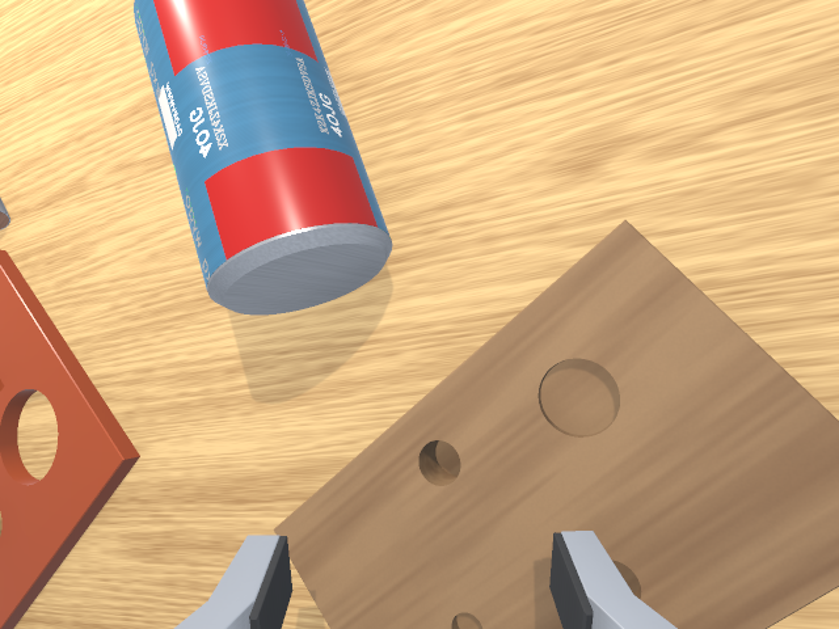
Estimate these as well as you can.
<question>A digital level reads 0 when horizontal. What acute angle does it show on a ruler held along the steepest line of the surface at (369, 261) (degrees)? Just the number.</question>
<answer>90</answer>
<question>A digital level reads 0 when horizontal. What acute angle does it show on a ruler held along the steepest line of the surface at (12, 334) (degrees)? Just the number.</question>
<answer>1</answer>
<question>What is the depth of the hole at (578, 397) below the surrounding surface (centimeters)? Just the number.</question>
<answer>0.5</answer>
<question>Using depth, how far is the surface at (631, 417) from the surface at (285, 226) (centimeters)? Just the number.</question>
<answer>11.5</answer>
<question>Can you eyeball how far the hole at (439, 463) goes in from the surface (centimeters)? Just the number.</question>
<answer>1.6</answer>
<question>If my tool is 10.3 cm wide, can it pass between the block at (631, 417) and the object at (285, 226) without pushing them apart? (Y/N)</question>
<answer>N</answer>
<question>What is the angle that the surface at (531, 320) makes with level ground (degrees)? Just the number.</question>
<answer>0</answer>
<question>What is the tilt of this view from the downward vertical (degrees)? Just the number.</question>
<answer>23</answer>
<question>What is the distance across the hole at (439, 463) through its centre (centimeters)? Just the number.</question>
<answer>1.5</answer>
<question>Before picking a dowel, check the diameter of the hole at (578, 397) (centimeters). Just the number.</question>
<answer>2.4</answer>
